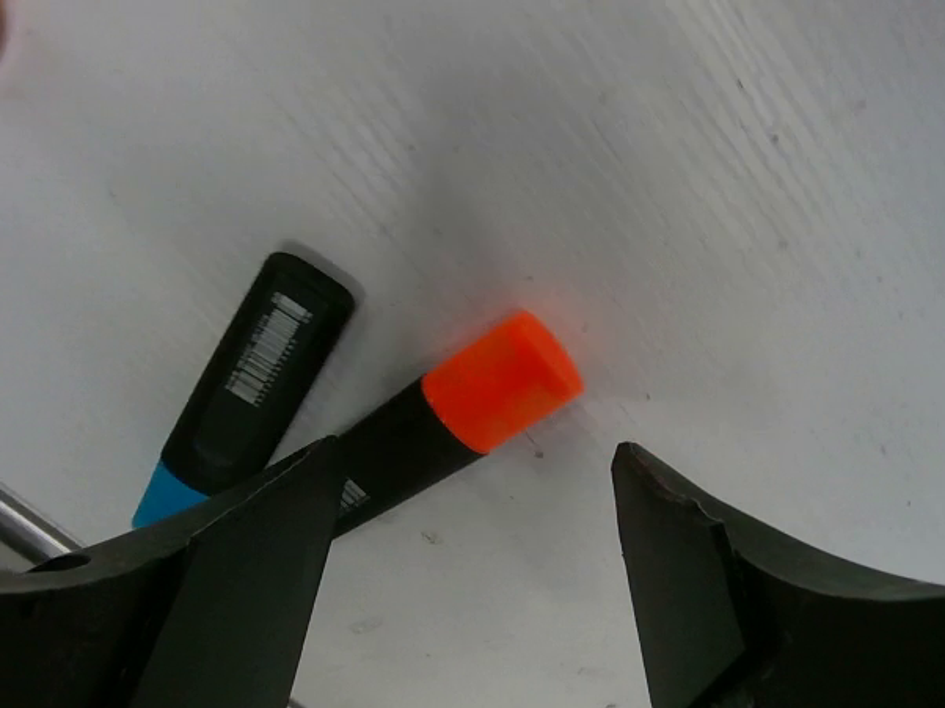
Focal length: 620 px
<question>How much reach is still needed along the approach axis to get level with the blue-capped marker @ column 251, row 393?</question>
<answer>1.7 centimetres</answer>
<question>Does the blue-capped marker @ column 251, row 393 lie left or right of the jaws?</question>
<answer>Left</answer>
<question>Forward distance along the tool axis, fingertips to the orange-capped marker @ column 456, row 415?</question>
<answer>1.0 centimetres</answer>
